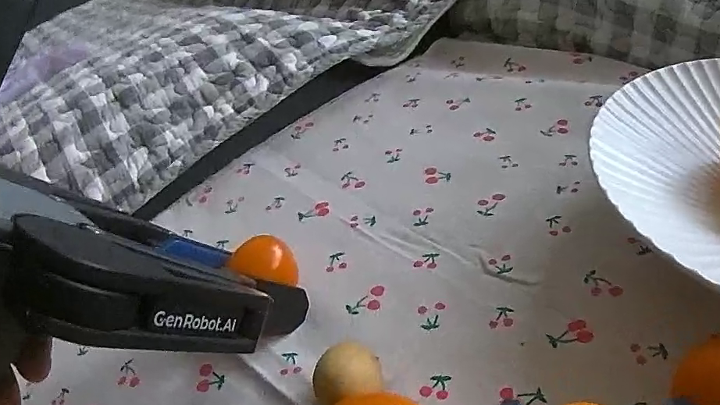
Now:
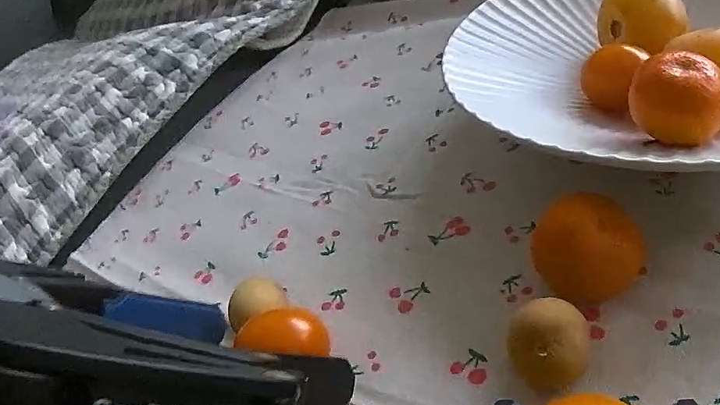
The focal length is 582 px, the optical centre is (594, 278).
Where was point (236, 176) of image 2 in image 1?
[324, 205]
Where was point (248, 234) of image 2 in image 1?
[335, 280]
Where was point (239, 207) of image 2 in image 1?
[326, 243]
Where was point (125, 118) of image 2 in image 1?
[207, 105]
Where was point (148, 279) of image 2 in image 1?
hidden
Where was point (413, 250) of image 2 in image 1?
[528, 347]
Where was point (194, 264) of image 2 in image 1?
hidden
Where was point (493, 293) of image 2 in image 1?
out of view
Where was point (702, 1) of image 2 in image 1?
out of view
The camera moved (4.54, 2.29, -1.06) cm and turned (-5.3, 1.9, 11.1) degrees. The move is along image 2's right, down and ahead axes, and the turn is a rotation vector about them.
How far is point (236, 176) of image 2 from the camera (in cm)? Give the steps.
Same point in image 1: (324, 205)
Lens distortion: too large to triangulate
Estimated depth ~ 27.7 cm
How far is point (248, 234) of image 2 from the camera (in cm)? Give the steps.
Same point in image 1: (335, 280)
Lens distortion: too large to triangulate
Estimated depth ~ 24.5 cm
